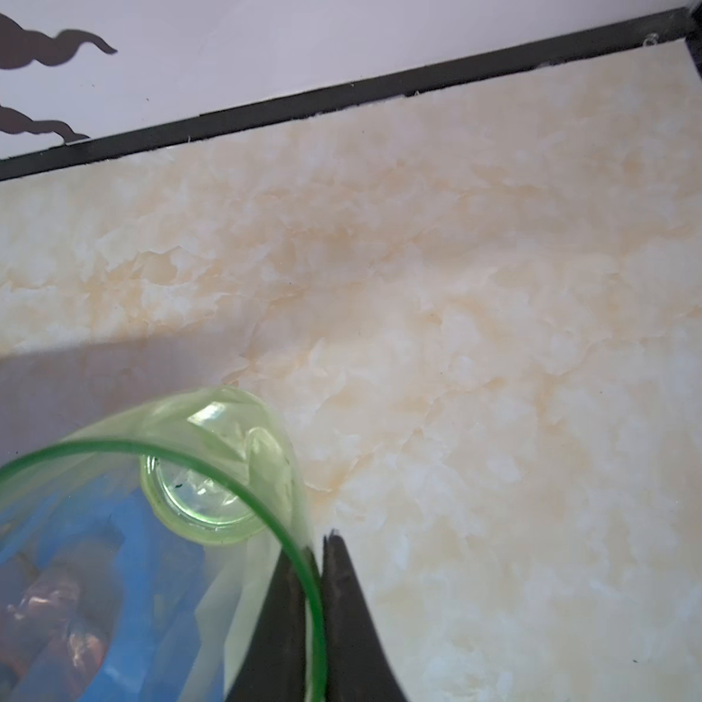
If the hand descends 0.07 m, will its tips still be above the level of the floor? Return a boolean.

true

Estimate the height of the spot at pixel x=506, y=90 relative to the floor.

0.00 m

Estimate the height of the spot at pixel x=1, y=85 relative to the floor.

0.04 m

